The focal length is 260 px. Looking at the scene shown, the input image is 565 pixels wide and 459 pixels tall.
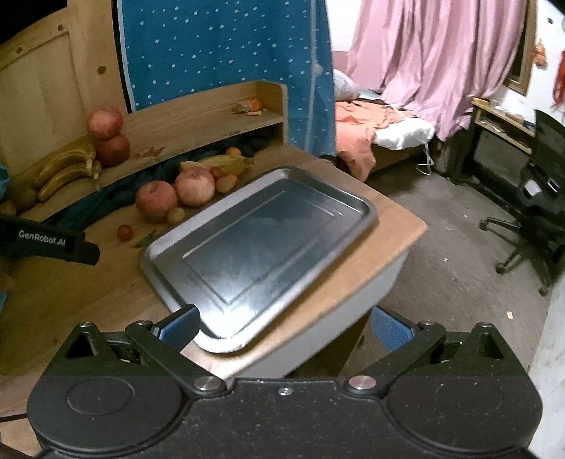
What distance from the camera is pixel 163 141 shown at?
0.453 metres

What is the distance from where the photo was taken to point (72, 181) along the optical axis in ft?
1.219

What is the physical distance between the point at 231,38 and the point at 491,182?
227.7 centimetres

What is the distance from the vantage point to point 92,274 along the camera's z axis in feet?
1.007

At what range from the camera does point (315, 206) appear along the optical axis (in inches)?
15.83

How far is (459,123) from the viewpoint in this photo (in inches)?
60.19

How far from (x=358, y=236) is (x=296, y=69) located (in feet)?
1.486

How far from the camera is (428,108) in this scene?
1.703 metres

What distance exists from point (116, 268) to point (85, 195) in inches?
6.36

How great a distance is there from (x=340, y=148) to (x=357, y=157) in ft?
0.308

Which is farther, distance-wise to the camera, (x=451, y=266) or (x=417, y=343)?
(x=451, y=266)

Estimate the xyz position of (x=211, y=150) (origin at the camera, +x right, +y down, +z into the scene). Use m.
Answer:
(-0.147, -0.185, 0.489)

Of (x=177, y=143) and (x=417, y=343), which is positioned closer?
(x=417, y=343)

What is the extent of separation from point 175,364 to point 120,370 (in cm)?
1.6

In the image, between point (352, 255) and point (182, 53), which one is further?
point (182, 53)

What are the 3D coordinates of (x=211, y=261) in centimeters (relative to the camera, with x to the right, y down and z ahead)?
(-9.4, 2.4, 32.8)

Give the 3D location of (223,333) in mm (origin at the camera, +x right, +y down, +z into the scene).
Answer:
(-63, 92, 255)

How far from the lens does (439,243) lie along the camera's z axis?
135.6 centimetres

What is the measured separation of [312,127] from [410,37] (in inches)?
82.60

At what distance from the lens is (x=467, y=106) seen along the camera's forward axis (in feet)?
4.724

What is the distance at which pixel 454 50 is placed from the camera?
4.307ft

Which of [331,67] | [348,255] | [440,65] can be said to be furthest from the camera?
[440,65]

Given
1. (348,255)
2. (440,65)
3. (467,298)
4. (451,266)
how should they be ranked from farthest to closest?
(440,65) → (451,266) → (467,298) → (348,255)
